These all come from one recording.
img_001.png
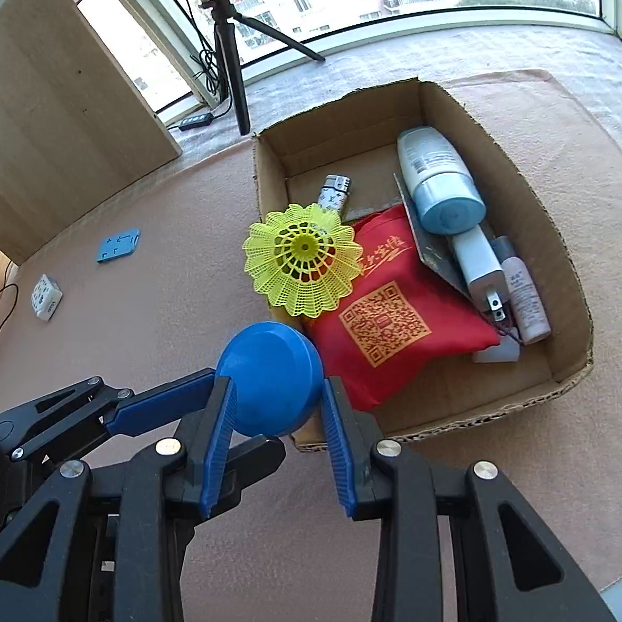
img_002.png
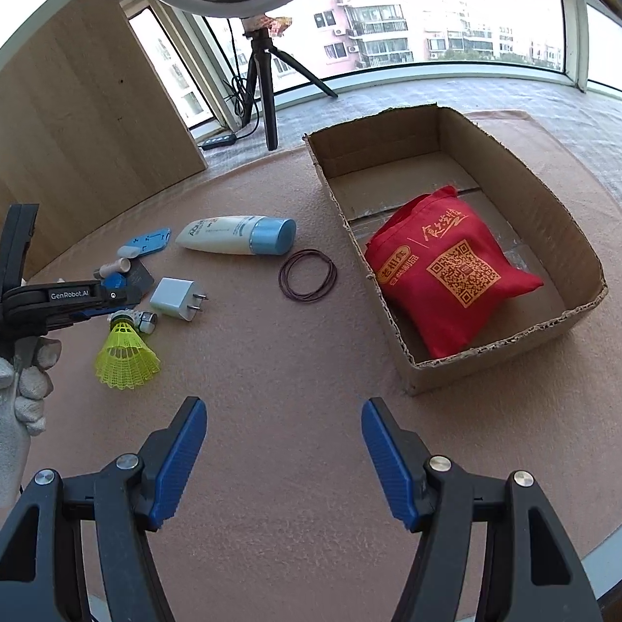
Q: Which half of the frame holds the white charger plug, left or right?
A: left
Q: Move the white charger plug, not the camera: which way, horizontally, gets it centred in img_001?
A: left
